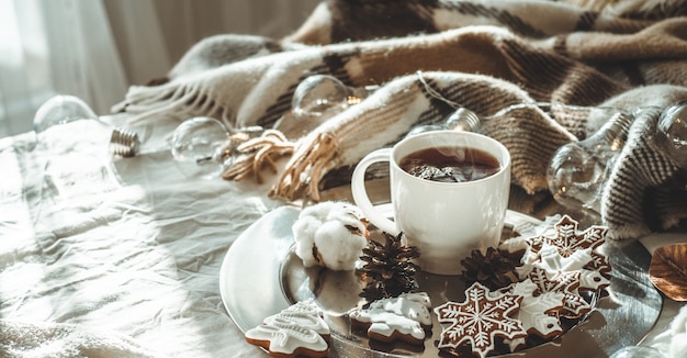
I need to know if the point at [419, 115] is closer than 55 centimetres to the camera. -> Nope
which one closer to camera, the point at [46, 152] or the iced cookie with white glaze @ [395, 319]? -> The iced cookie with white glaze @ [395, 319]
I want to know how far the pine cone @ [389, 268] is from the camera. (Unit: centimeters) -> ~81.4 centimetres
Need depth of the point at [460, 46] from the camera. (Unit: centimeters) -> ~117.8 centimetres
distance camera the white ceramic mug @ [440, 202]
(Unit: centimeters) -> ~82.0 centimetres
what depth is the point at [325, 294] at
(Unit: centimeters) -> ~83.0 centimetres
